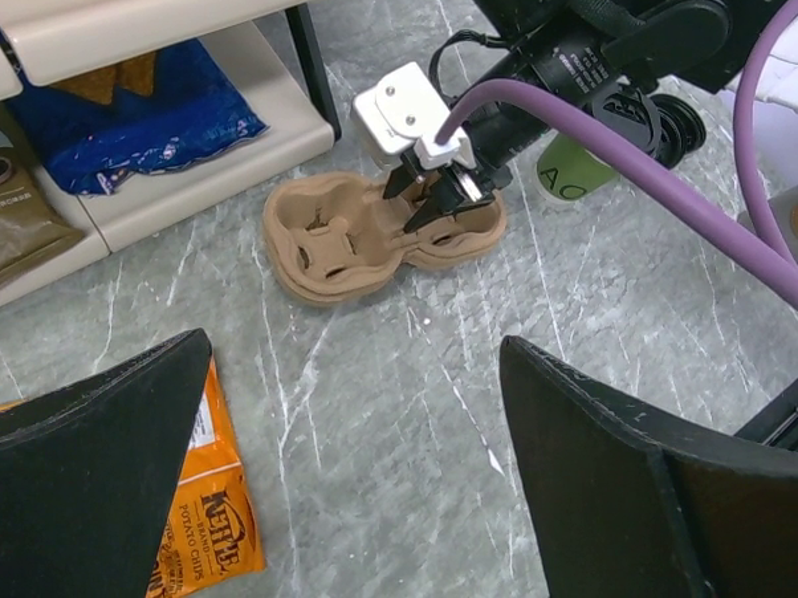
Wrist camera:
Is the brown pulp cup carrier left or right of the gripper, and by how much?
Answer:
2.9 centimetres to the left
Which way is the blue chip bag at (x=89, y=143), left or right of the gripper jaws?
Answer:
left
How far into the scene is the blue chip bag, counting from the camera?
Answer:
39.3 centimetres
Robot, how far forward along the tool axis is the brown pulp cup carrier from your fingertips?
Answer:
24.6 centimetres
